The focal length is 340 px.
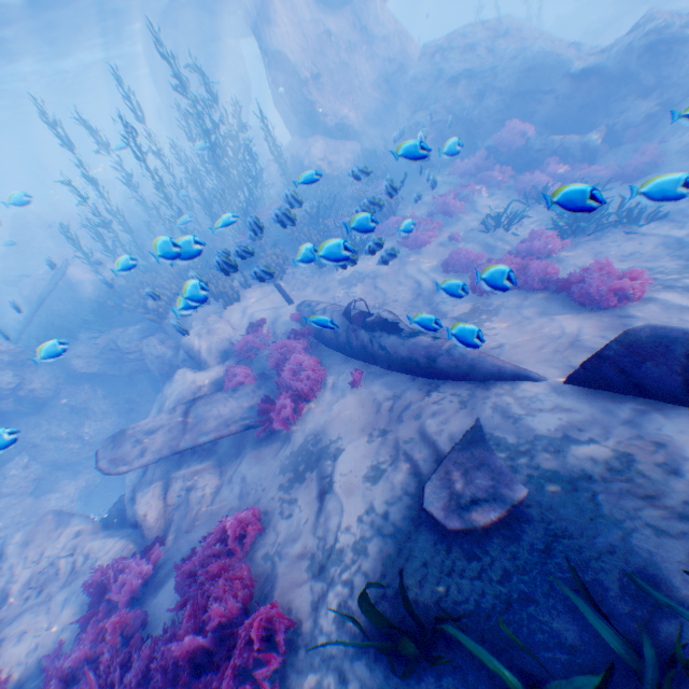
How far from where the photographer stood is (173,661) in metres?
3.90

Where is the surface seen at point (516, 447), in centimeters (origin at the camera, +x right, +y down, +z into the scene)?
(212, 127, 426)

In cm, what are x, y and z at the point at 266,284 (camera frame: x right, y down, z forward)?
(-314, -240, 1386)

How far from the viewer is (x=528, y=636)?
9.59 feet

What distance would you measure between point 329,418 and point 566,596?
4.75 metres

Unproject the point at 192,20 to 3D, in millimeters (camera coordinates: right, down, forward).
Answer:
(-10758, -22846, 24328)

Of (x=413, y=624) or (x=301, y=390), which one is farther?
(x=301, y=390)

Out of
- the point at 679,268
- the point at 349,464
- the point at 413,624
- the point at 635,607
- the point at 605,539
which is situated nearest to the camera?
the point at 635,607

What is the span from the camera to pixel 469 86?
53.0 feet

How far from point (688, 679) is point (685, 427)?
7.15ft

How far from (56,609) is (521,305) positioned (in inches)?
453

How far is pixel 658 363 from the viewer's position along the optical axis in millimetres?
3738

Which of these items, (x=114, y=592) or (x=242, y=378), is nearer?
(x=114, y=592)

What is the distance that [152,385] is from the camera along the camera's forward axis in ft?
51.8

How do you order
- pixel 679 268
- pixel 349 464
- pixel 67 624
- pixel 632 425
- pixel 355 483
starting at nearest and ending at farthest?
pixel 632 425 → pixel 355 483 → pixel 349 464 → pixel 67 624 → pixel 679 268

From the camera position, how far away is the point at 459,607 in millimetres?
3320

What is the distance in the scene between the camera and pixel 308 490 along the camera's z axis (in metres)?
5.66

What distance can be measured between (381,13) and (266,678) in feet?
88.8

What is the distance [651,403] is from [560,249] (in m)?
7.30

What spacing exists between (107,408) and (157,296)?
347 inches

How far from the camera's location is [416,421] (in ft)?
18.6

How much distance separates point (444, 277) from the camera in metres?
11.0

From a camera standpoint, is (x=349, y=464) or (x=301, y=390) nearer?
(x=349, y=464)
